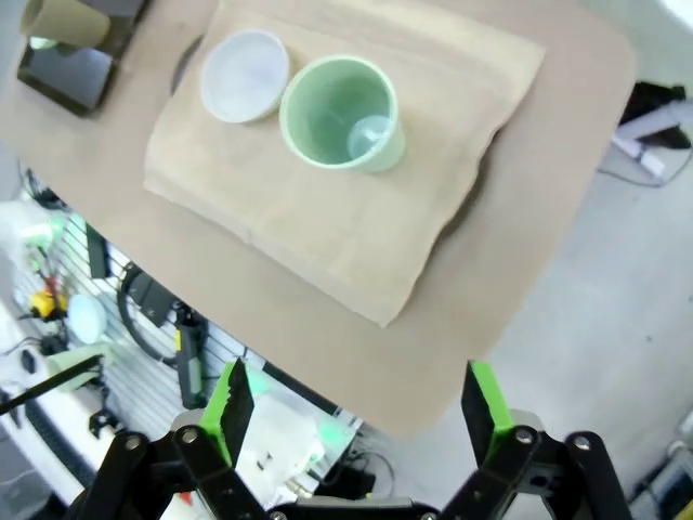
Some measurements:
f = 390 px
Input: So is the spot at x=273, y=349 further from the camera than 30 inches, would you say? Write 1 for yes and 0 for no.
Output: 0
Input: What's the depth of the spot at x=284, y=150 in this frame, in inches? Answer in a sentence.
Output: The picture puts the spot at x=284, y=150 at a depth of 17.7 inches.
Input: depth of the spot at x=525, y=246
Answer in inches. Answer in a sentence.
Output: The estimated depth of the spot at x=525, y=246 from the camera is 16.0 inches.
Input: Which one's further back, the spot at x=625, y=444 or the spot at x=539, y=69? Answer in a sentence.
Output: Of the spot at x=625, y=444 and the spot at x=539, y=69, the more remote from the camera is the spot at x=625, y=444.
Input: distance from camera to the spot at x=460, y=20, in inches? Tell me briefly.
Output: The depth of the spot at x=460, y=20 is 15.0 inches.
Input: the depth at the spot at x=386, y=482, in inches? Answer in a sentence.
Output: The picture puts the spot at x=386, y=482 at a depth of 59.0 inches.
